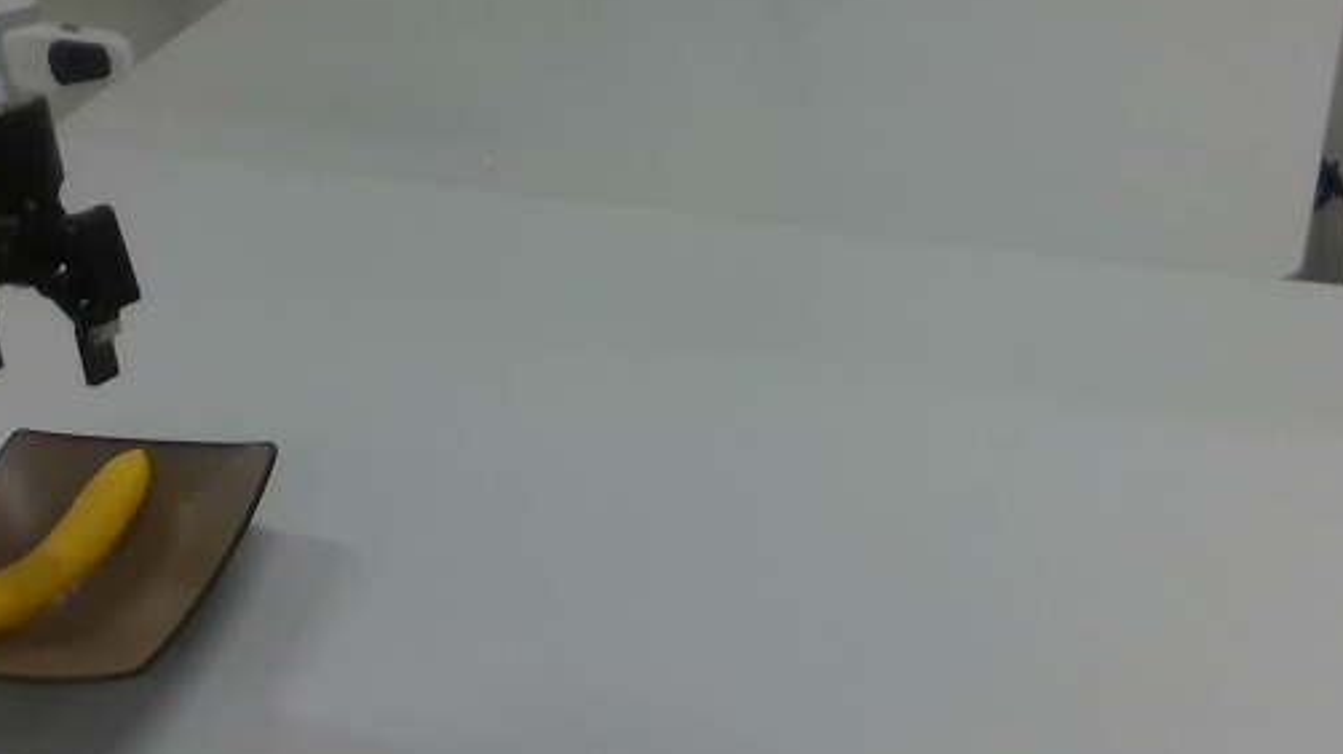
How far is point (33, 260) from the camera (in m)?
0.92
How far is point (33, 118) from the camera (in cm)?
90.9
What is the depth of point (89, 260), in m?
0.91
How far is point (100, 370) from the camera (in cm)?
93.9
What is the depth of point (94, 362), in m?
0.94
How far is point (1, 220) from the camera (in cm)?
92.7
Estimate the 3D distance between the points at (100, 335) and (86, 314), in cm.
1.6
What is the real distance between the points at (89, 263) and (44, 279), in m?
0.03
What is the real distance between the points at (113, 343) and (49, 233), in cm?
7.4
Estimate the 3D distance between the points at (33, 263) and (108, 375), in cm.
7.7
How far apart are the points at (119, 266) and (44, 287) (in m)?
0.04
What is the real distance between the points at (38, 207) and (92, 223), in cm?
3.4
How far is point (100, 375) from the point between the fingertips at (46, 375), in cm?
5.1
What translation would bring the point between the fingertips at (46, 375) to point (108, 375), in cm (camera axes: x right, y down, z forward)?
4.5, -0.2, -3.0
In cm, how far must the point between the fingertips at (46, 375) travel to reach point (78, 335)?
5.7
